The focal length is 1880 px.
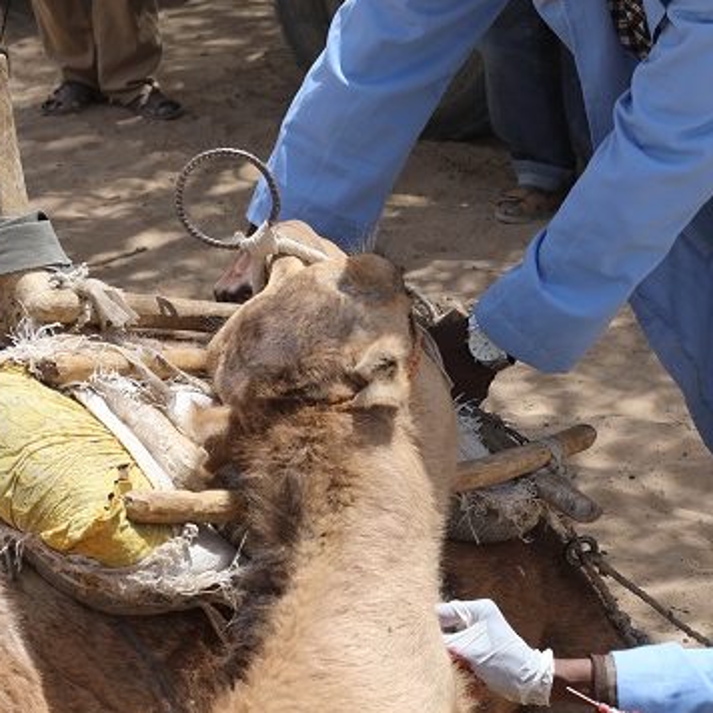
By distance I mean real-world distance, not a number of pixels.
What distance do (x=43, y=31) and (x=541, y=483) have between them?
5775mm

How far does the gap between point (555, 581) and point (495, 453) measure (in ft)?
1.25

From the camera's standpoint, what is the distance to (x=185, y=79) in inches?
352

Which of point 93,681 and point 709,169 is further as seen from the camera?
point 709,169

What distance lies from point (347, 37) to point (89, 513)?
5.71ft

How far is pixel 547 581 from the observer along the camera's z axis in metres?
3.83

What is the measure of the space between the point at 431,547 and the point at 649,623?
1.85 metres

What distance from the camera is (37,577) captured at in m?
3.10

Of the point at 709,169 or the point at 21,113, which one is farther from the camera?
the point at 21,113

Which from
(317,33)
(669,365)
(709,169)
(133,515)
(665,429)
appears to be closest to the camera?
(133,515)

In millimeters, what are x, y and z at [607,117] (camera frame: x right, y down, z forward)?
(541, -516, 4074)

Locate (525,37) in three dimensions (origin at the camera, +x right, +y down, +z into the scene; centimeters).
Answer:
(62, -117, 691)

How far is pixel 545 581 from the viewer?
3.83 meters

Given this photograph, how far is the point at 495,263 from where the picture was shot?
22.5ft

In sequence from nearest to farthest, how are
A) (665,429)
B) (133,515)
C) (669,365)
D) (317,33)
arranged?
1. (133,515)
2. (669,365)
3. (665,429)
4. (317,33)

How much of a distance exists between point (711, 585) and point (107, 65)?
458 cm

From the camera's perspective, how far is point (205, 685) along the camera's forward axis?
9.97 ft

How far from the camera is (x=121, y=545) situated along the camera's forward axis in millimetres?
2952

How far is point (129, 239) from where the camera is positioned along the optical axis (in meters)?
7.30

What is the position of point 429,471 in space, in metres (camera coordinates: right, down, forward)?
(0.12, 0.20, 3.22)

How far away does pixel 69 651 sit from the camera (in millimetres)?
3060

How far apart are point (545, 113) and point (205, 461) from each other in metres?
4.22

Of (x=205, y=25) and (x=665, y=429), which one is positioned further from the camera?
(x=205, y=25)
